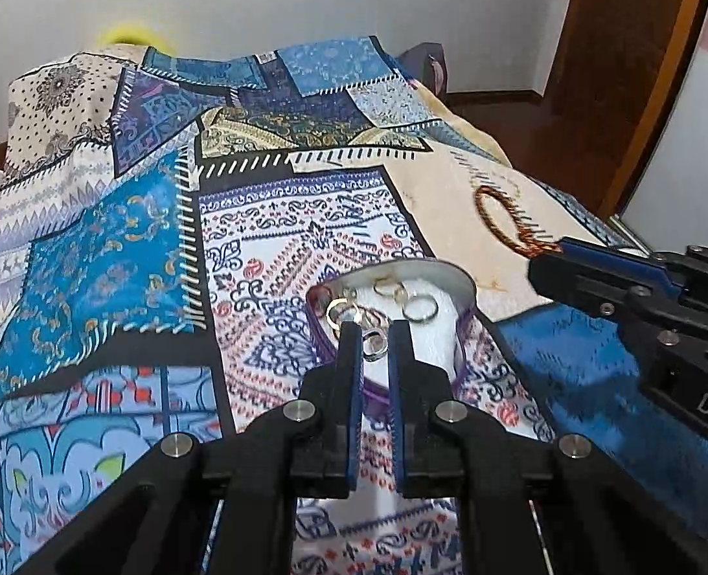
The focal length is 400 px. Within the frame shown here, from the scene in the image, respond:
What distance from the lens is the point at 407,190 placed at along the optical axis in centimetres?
35.0

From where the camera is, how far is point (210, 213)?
306 mm

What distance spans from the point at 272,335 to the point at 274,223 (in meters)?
0.10

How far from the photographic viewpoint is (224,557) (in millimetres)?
48

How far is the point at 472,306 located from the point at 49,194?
0.51 metres

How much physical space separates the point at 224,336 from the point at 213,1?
4.447 ft

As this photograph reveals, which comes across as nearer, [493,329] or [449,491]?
[449,491]

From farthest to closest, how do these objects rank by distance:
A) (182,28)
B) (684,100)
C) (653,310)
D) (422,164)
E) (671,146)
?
(182,28)
(671,146)
(684,100)
(422,164)
(653,310)

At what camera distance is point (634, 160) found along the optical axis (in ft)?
3.19

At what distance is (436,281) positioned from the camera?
24.5 cm

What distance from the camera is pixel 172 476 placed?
64mm

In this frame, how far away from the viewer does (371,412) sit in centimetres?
20.6

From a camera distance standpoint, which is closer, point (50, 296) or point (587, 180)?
point (50, 296)

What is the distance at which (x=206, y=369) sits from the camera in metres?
0.20

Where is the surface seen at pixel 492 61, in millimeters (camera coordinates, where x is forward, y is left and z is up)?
(1725, -715, 1156)

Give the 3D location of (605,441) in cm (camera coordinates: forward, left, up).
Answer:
(18.9, -14.5, -9.8)

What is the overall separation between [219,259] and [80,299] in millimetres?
109
